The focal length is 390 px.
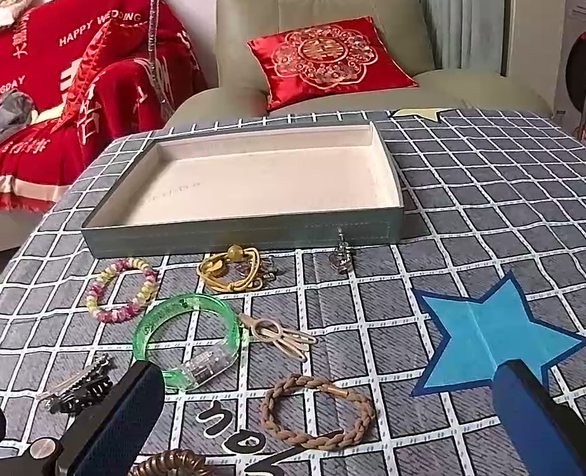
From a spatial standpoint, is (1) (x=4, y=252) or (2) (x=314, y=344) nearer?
(2) (x=314, y=344)

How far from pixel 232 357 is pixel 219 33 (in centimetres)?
134.7

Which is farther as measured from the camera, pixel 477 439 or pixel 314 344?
pixel 314 344

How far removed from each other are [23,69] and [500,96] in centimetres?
185.1

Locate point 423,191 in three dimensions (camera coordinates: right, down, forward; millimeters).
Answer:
(133, -49, 381)

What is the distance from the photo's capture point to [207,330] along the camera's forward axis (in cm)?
26.1

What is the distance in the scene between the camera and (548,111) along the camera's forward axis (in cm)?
80.1

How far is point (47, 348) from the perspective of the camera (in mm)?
258

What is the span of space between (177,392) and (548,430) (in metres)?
0.210

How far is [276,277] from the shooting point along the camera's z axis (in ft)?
0.977

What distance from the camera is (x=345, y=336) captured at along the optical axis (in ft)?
0.799

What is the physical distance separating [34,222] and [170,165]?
928 mm

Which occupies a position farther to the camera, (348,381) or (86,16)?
(86,16)

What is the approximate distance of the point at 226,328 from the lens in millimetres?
261

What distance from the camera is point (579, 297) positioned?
0.238m

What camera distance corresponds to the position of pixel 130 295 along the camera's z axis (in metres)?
0.299

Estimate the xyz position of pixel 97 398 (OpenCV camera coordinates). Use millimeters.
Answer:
(-127, 101, 213)
